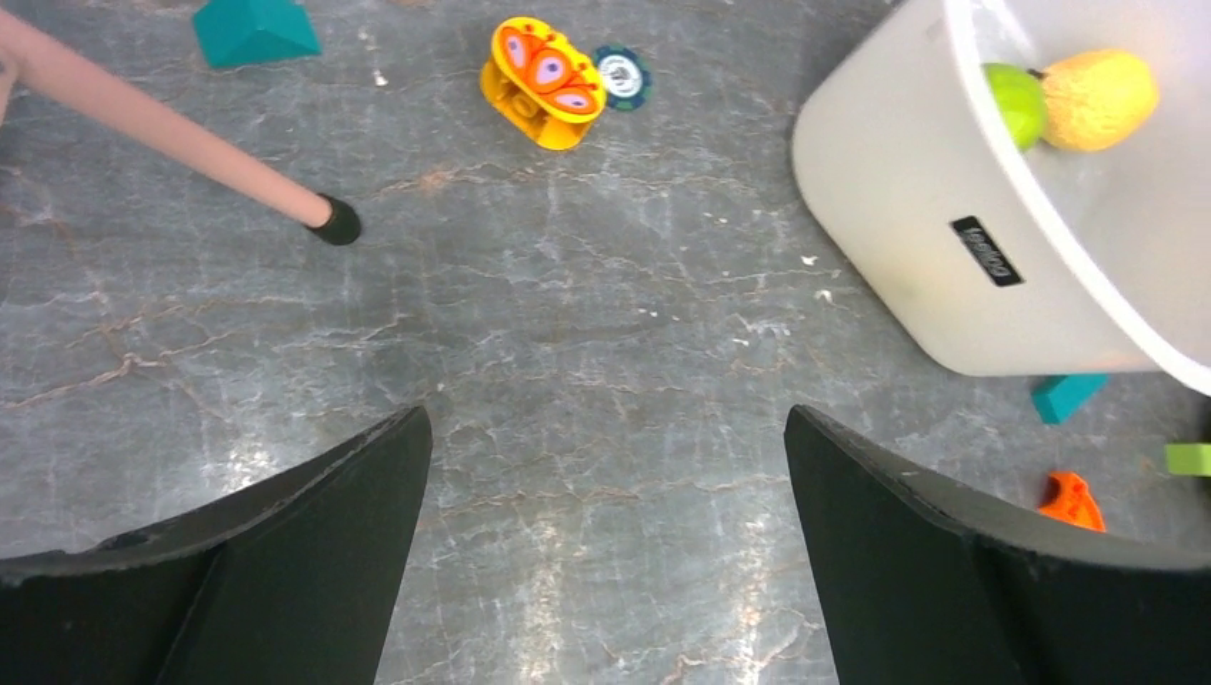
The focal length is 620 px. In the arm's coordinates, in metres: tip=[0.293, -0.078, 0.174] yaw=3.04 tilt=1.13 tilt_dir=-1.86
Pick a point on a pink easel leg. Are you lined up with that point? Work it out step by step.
Pink easel leg: at (56, 72)
Spot straight below the gripper: (484, 451)
Error right in the picture ≈ -0.128 m
Error up in the picture ≈ 0.079 m
Picture right, in the arm's axes = (cos(yaw), sin(yaw)) = (cos(3.04), sin(3.04)) = (-0.995, 0.101)
Picture up, in the arm's axes = (-sin(yaw), cos(yaw)) = (-0.101, -0.995)
Move = error right × picture right + error up × picture up = -0.128 × (-0.995, 0.101) + 0.079 × (-0.101, -0.995) = (0.119, -0.092) m
New position = tip + move = (0.293, -0.078) + (0.119, -0.092) = (0.412, -0.170) m
Distance to move = √(0.119² + (-0.092)²) = 0.150 m
Lined up (within 0.02 m)? 0.150 ≥ 0.02, so no
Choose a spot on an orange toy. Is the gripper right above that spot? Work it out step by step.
Orange toy: at (540, 79)
Spot straight below the gripper: (484, 451)
Error right in the picture ≈ 0.012 m
Error up in the picture ≈ 0.180 m
Picture right, in the arm's axes = (cos(yaw), sin(yaw)) = (cos(3.04), sin(3.04)) = (-0.995, 0.101)
Picture up, in the arm's axes = (-sin(yaw), cos(yaw)) = (-0.101, -0.995)
Move = error right × picture right + error up × picture up = 0.012 × (-0.995, 0.101) + 0.180 × (-0.101, -0.995) = (-0.030, -0.178) m
New position = tip + move = (0.293, -0.078) + (-0.030, -0.178) = (0.263, -0.256) m
Distance to move = √((-0.030)² + (-0.178)²) = 0.181 m
Lined up (within 0.02 m)? 0.181 ≥ 0.02, so no
